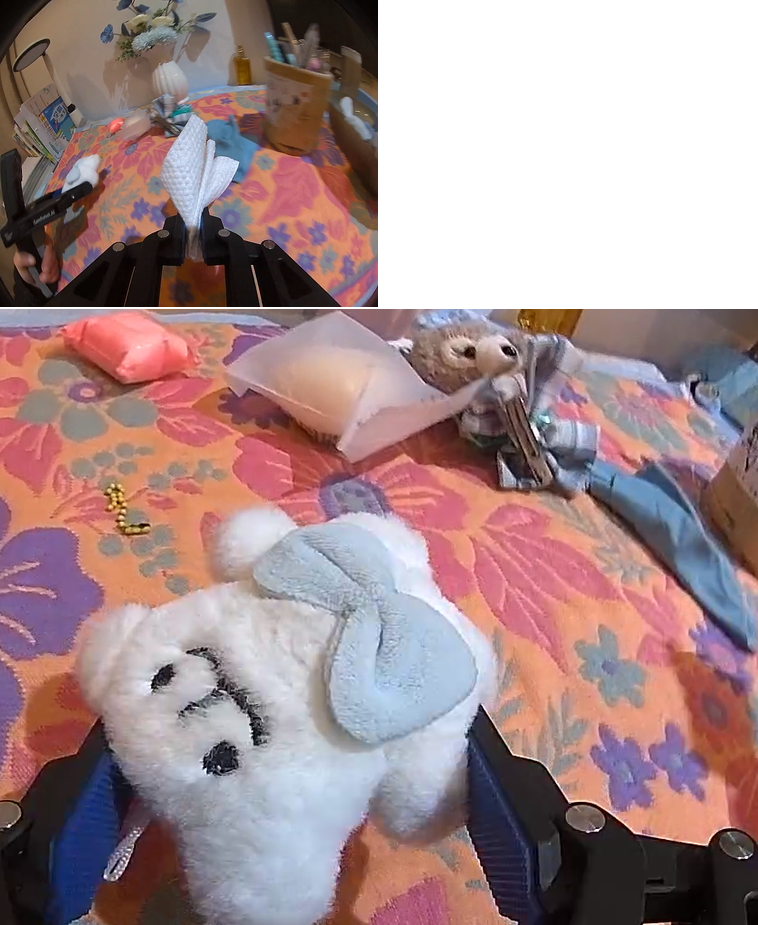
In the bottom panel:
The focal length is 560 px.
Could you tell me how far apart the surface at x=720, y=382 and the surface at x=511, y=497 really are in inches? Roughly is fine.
20 inches
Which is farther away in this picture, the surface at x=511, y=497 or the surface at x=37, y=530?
the surface at x=511, y=497
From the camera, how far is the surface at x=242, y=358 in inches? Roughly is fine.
9 inches
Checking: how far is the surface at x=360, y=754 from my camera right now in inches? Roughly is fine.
4 inches
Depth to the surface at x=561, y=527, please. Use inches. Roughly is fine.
10 inches
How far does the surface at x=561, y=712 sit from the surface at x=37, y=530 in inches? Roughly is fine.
7 inches
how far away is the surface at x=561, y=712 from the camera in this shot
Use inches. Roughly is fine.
7 inches
